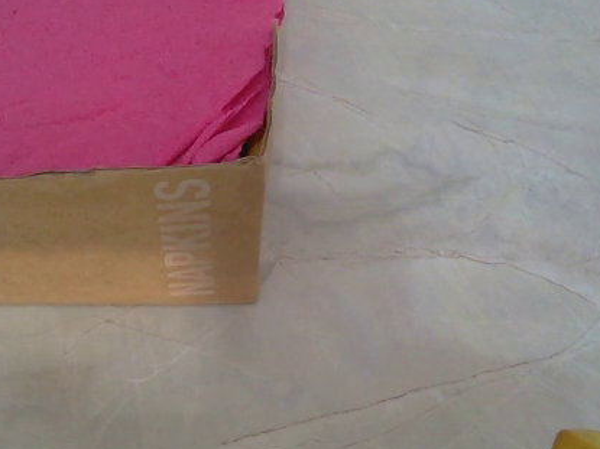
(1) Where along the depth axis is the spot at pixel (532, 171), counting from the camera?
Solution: about 21.2 cm
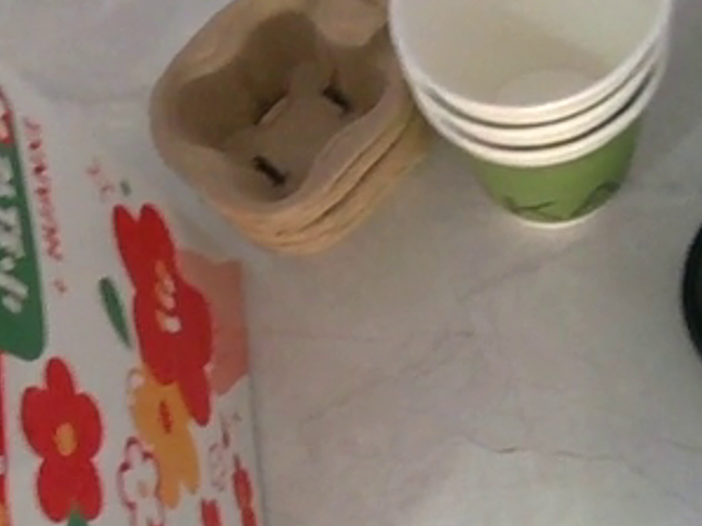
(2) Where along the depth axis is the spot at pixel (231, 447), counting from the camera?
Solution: about 39.3 cm
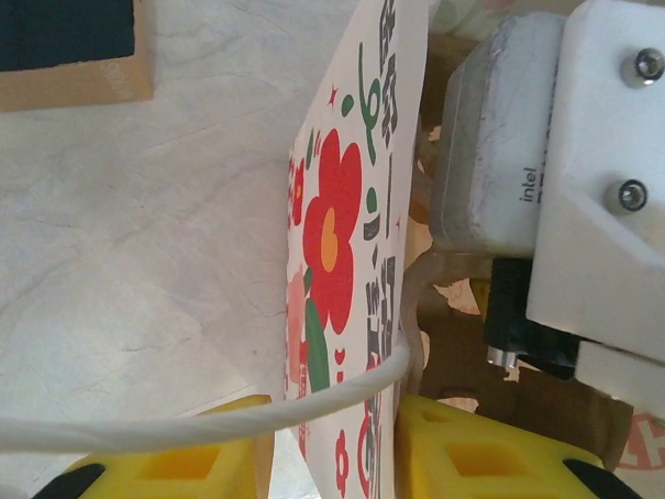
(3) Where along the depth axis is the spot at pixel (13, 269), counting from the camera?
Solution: about 30.3 cm
